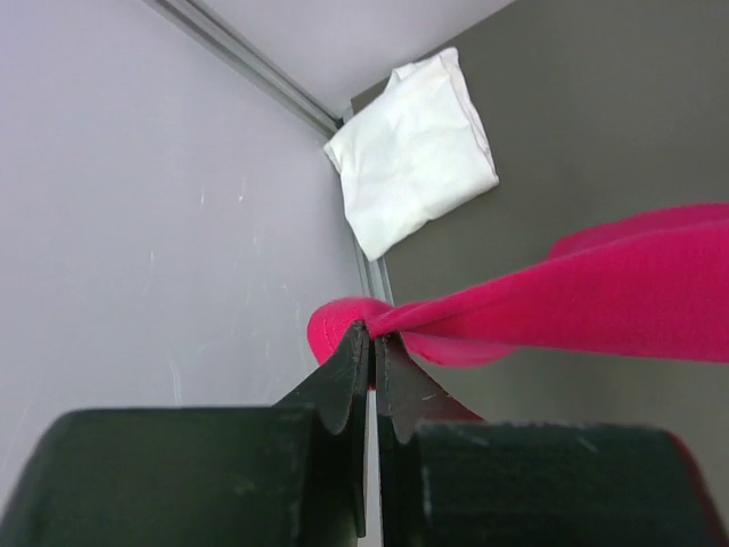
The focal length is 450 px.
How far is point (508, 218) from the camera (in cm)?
54.9
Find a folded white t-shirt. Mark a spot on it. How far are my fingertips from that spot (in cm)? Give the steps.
Where the fingertips would meet: pixel (373, 331), depth ≈ 14.9 cm
Folded white t-shirt: pixel (416, 148), depth ≈ 60.4 cm
Forward = object depth - fingertip depth = 60.4 - 14.9 = 45.5 cm
Right of the fingertips ≈ 6.2 cm
Down from the fingertips ≈ -19.0 cm
Straight-line distance = √(forward² + right² + down²) = √(45.5² + 6.2² + (-19.0)²) = 49.7 cm
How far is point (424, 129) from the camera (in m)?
0.605
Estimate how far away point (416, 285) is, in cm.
59.7
